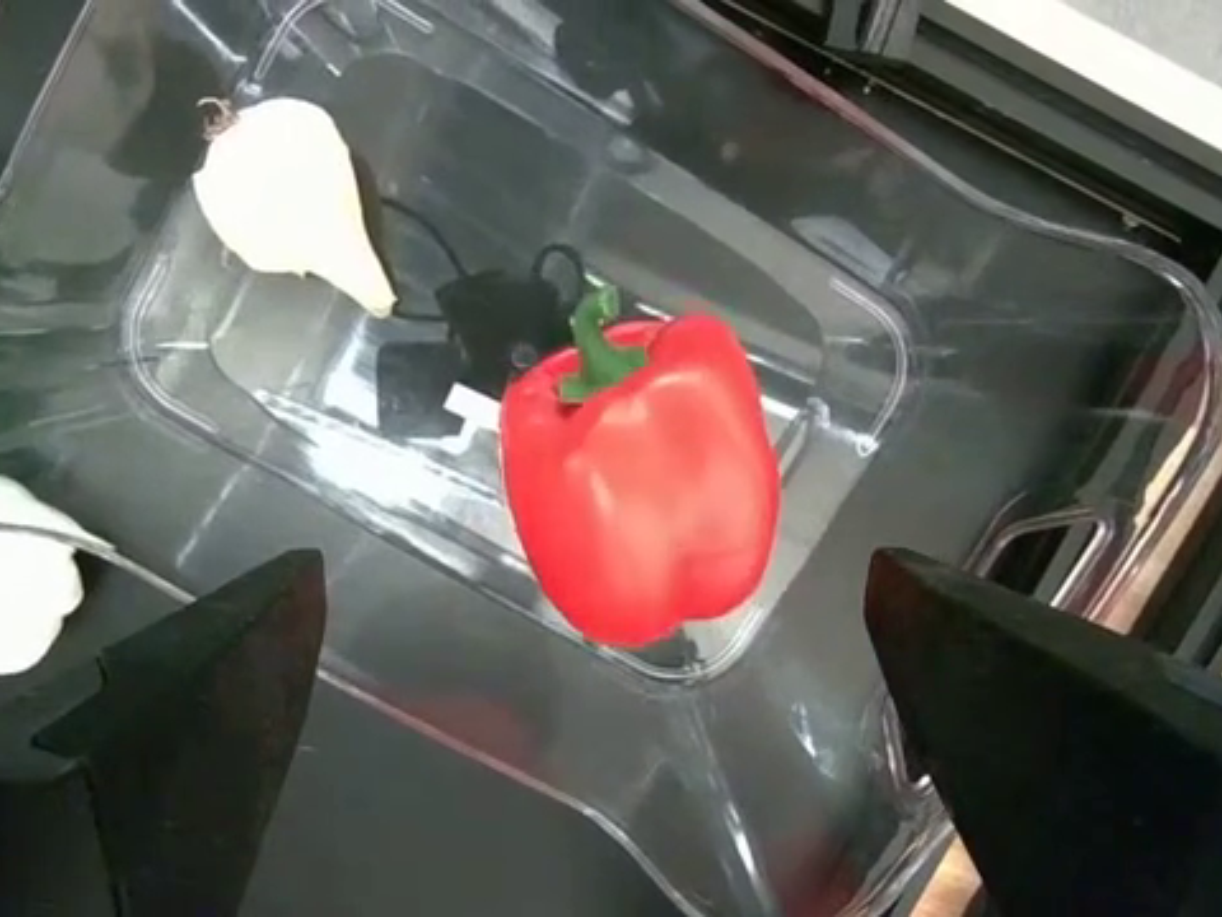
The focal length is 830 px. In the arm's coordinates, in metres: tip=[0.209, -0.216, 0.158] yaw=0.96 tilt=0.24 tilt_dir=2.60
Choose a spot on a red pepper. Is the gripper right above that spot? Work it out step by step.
Red pepper: at (637, 485)
Spot straight below the gripper: (586, 486)
Error right in the image: about 0.013 m
Error up in the image: about 0.001 m
Image right, in the arm's axes = (cos(yaw), sin(yaw)) = (cos(0.96), sin(0.96)) = (0.574, 0.819)
Image up, in the arm's axes = (-sin(yaw), cos(yaw)) = (-0.819, 0.574)
Move = error right * image right + error up * image up = 0.013 * (0.574, 0.819) + 0.001 * (-0.819, 0.574) = (0.007, 0.011) m
Goal = tip + move = (0.209, -0.216) + (0.007, 0.011) = (0.216, -0.205) m
Distance to move = sqrt(0.007^2 + 0.011^2) = 0.013 m
Lined up (within 0.02 m)? 0.013 < 0.02, so yes
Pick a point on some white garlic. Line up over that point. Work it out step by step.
White garlic: at (294, 207)
Spot straight below the gripper: (586, 486)
Error right in the image: about -0.080 m
Error up in the image: about 0.072 m
Image right, in the arm's axes = (cos(yaw), sin(yaw)) = (cos(0.96), sin(0.96)) = (0.574, 0.819)
Image up, in the arm's axes = (-sin(yaw), cos(yaw)) = (-0.819, 0.574)
Move = error right * image right + error up * image up = -0.080 * (0.574, 0.819) + 0.072 * (-0.819, 0.574) = (-0.105, -0.024) m
Goal = tip + move = (0.209, -0.216) + (-0.105, -0.024) = (0.104, -0.240) m
Distance to move = sqrt((-0.105)^2 + (-0.024)^2) = 0.108 m
Lined up to begin with (within 0.02 m)? 0.108 >= 0.02, so no
